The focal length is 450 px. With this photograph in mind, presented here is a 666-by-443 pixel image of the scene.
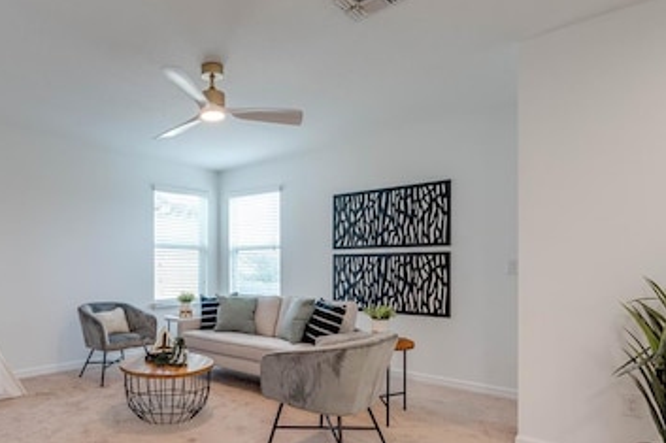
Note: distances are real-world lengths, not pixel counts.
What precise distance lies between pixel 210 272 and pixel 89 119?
9.12 ft

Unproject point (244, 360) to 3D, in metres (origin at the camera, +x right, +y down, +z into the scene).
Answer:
(-0.86, 1.33, 4.03)

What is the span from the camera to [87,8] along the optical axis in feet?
7.81

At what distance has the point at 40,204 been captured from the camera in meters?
4.24

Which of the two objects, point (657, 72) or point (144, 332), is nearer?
point (657, 72)

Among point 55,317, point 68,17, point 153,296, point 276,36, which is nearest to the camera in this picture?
point 68,17

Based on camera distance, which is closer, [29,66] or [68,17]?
[68,17]

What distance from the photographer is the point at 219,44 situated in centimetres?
290

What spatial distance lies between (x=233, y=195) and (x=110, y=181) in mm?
1742

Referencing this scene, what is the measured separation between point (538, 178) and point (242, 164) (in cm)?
387

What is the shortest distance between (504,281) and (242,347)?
7.90 ft

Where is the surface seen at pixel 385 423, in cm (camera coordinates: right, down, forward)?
(35, 151, 334)

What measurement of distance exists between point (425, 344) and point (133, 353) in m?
3.39

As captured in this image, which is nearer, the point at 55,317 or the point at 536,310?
the point at 536,310

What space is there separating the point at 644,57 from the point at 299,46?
1879mm

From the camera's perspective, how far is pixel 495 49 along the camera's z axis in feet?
11.2

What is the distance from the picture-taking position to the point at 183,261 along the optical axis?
5.81 metres

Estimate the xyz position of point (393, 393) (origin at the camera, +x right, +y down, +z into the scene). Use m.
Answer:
(0.49, 1.59, 4.15)

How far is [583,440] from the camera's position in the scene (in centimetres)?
289

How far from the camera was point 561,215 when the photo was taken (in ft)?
10.2

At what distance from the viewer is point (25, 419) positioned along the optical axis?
2.78 m

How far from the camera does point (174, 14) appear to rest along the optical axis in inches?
99.2

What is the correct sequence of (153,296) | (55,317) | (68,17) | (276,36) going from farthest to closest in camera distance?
(153,296)
(55,317)
(276,36)
(68,17)
